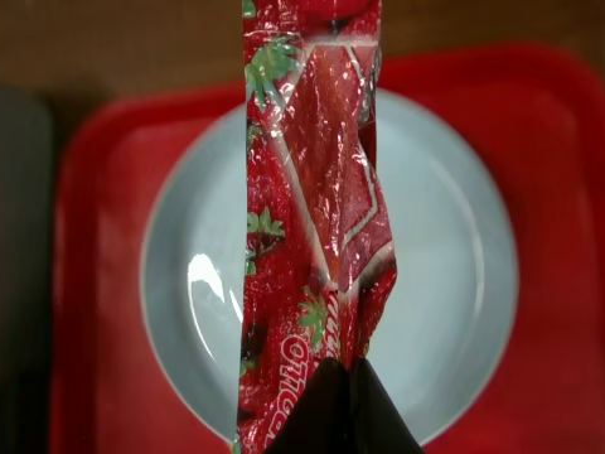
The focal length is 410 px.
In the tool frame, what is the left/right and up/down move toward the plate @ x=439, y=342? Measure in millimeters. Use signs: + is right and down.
[45, 60]

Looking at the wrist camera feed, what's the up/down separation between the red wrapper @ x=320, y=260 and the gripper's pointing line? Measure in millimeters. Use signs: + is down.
-22

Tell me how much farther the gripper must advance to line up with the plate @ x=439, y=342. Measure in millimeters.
82

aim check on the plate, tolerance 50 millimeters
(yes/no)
no

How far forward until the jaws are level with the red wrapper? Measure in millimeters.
15

